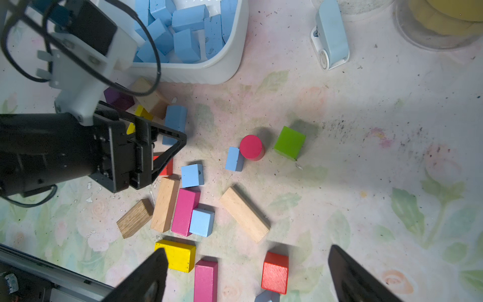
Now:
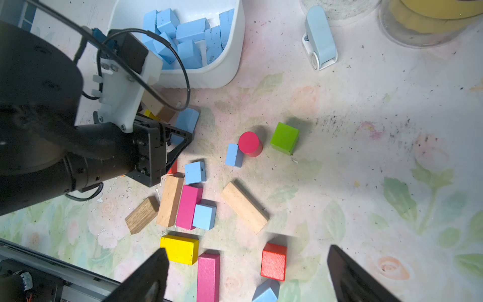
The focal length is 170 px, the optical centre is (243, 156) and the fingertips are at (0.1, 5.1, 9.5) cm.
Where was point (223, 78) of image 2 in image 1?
[224, 74]
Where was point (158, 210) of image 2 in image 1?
[153, 214]
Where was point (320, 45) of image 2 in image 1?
[332, 43]
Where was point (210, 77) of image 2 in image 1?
[210, 73]
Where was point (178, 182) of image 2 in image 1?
[173, 184]
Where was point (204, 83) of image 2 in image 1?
[202, 78]
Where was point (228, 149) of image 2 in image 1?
[228, 152]
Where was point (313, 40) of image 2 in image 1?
[325, 36]
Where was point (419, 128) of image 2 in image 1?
[431, 137]
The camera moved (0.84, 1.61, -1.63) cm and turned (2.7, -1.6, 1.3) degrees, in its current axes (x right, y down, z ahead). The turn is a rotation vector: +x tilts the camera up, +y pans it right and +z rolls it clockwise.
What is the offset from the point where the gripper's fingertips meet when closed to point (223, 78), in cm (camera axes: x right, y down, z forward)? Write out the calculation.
Same point in image 1: (224, 74)
Lens distortion: small
Corrected for the turn = (224, 74) rotated by (-2.7, 1.6, -1.3) degrees = (227, 84)
Shift in y = 84 - 78 = 6 px, too small to triangulate
Estimated depth ~ 26.7 cm
Right of the camera ~ -3.2 cm
Down from the camera ~ -11.4 cm
Offset = (right, down, depth) - fingertips = (-3.2, -11.4, 26.7) - (0.1, 5.1, 9.5) = (-3.3, -16.5, 17.2) cm
Is that point where the fingertips would close? no
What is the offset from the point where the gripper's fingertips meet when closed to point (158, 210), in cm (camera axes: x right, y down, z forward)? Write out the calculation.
Same point in image 1: (153, 214)
Lens distortion: small
Corrected for the turn = (153, 214) rotated by (-2.7, 1.6, -1.3) degrees = (159, 224)
Shift in y = 224 - 210 = 14 px
Pixels from centre = 224 - 156 = 68 px
Depth = (focal length * move down - pixels from centre * move ahead) / shift = (170 * 1.61 - 68 * (-1.63)) / 14 = (273.7 - (-110.84)) / 14 = 384.54 / 14 = 27.5 cm
Right of the camera ~ -13.8 cm
Down from the camera ~ 8.2 cm
Offset = (right, down, depth) - fingertips = (-13.8, 8.2, 27.5) - (0.1, 5.1, 9.5) = (-13.9, 3.1, 18.0) cm
Is that point where the fingertips would close? no
